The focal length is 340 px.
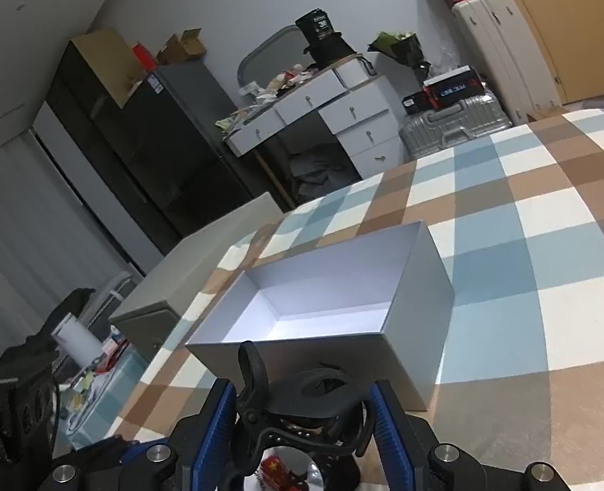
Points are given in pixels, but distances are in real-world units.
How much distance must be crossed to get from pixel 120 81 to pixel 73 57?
0.560 meters

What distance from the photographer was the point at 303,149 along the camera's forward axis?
89.21 inches

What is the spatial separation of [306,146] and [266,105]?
542mm

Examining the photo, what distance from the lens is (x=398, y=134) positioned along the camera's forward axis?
160.3 centimetres

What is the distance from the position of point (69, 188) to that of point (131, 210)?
901 millimetres

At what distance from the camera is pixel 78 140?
2.453 m

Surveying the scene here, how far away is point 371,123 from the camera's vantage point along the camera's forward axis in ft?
5.307

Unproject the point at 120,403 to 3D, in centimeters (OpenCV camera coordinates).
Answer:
(-52.2, 42.7, 77.3)

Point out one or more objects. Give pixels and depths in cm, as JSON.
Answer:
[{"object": "grey cabinet", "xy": [186, 280], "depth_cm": 55.4}, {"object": "open grey box", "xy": [420, 336], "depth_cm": 15.8}, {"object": "white badge", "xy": [284, 489], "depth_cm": 12.6}]

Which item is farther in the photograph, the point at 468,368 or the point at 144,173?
the point at 144,173

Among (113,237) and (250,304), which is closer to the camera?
(250,304)

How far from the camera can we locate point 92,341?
110.9cm

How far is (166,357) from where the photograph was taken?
0.425 meters

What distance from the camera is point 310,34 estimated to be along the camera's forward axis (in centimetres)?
148.9

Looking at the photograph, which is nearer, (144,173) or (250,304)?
(250,304)

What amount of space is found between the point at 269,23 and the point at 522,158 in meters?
2.104

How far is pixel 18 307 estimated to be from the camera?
2.313 m

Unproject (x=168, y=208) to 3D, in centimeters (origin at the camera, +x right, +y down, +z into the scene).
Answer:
(-107.1, -32.4, 257.2)
